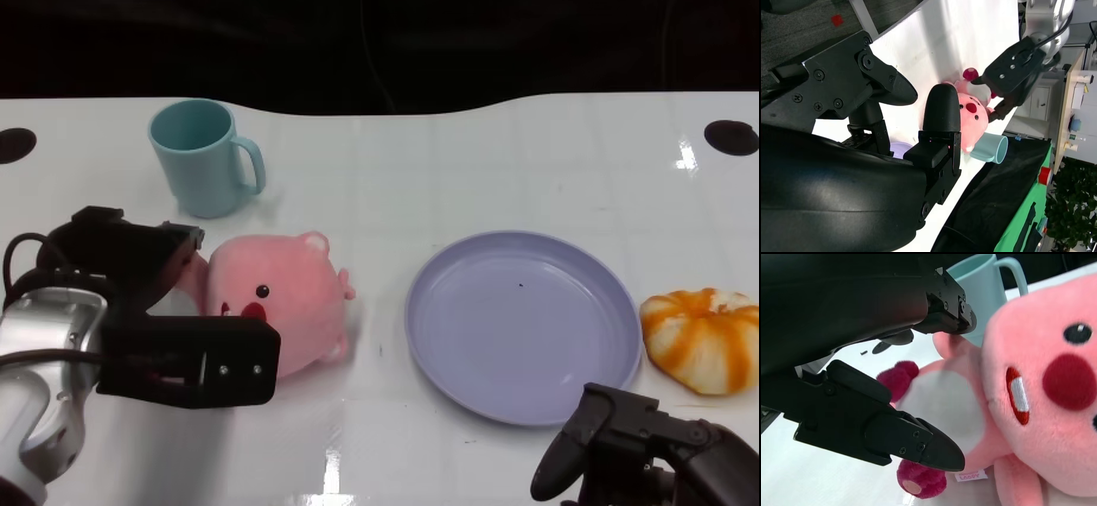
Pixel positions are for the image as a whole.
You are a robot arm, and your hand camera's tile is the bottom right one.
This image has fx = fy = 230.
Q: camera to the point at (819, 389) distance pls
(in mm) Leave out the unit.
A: 81
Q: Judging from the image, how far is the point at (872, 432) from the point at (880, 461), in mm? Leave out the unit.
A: 14
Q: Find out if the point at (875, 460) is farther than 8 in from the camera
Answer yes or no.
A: No
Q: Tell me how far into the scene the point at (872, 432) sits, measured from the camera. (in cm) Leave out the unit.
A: 9.2
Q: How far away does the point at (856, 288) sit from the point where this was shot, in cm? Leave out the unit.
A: 6.6
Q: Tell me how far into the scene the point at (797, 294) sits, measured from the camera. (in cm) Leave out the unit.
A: 5.7
